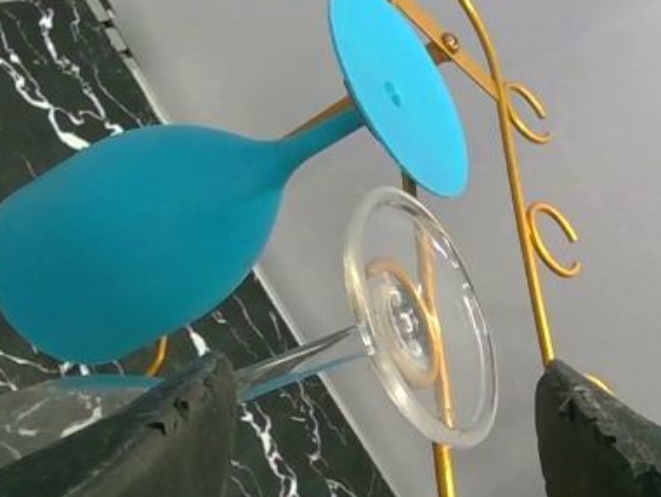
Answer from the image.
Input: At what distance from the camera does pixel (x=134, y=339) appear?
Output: Around 28.1 centimetres.
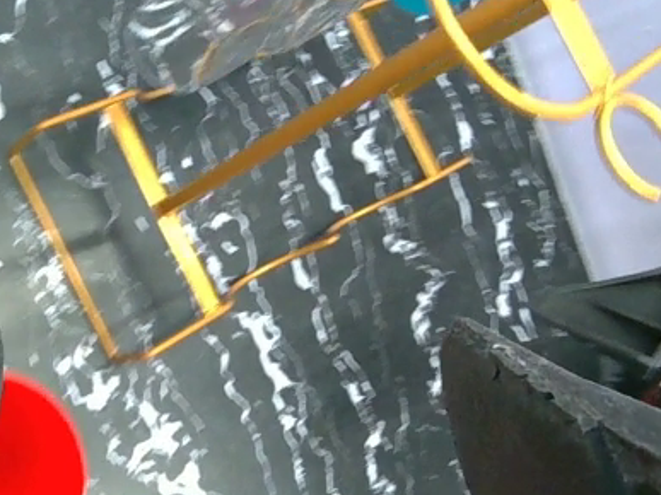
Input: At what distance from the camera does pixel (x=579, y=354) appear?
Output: Around 51.5 centimetres.
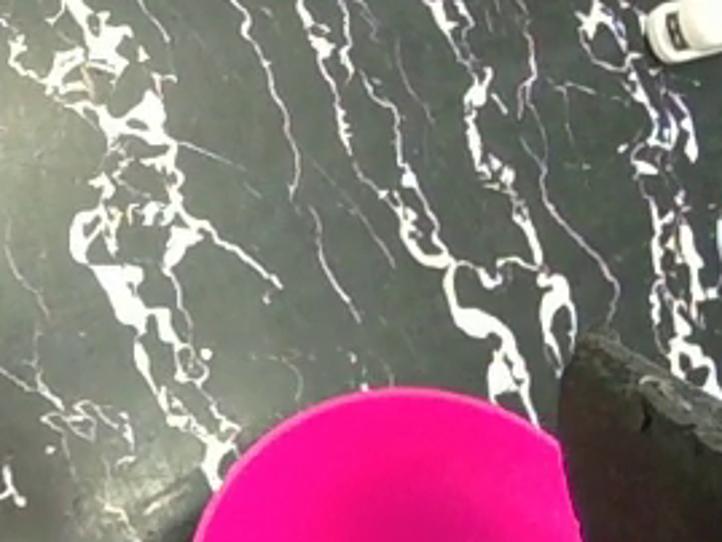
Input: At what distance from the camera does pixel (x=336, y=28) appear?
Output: Around 50.5 centimetres.
